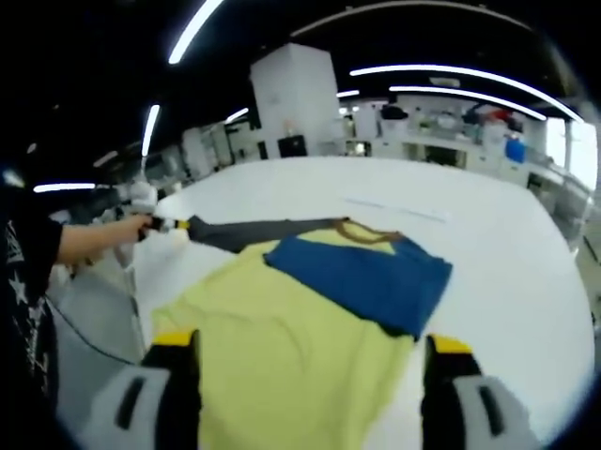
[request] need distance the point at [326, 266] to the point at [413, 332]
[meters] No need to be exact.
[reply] roughly 0.17m
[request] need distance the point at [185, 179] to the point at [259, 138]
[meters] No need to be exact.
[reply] roughly 2.96m
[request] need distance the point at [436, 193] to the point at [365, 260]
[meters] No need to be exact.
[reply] roughly 0.40m
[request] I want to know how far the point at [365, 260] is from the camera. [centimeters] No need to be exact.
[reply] roughly 30cm
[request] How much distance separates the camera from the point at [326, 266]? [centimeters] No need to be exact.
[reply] roughly 31cm
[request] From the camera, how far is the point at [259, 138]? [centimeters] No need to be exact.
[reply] roughly 309cm
